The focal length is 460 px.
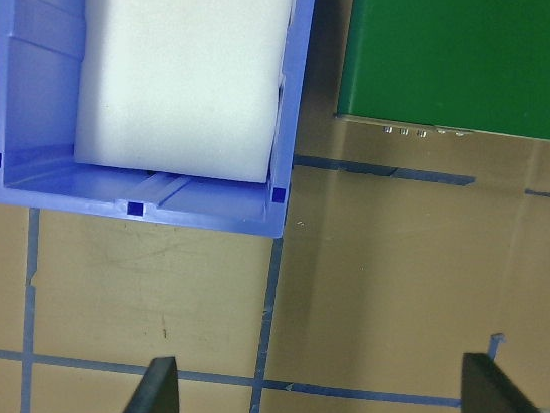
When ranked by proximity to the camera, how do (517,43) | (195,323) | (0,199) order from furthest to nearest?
(195,323) > (517,43) > (0,199)

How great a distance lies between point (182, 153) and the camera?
1.360 ft

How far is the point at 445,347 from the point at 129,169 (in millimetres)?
368

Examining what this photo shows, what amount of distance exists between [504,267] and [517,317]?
2.29 inches

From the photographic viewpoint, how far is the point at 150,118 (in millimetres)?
409

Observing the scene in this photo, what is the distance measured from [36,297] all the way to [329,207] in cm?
31.4

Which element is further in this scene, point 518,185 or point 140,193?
point 518,185

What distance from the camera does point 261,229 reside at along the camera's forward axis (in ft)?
1.073

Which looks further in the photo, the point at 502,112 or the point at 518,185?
the point at 518,185

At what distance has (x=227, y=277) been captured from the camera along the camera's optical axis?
0.476 m

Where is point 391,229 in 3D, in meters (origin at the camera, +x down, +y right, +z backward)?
(0.023, 0.117, -0.464)

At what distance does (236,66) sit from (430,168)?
210 mm

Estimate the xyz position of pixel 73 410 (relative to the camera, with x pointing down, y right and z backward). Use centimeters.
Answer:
(22.1, -21.8, -50.9)

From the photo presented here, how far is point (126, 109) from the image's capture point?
0.407 m

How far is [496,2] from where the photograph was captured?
353 mm

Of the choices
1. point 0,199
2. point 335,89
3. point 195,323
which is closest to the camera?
point 0,199

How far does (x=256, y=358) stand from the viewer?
494 mm

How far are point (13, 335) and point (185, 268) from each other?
19.8cm

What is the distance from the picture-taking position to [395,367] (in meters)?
0.495

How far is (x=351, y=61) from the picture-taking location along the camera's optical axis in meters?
0.368

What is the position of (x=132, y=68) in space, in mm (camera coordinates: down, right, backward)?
(-119, -123, -401)

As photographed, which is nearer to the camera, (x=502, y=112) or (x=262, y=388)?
(x=502, y=112)

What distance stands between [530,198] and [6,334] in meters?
0.555
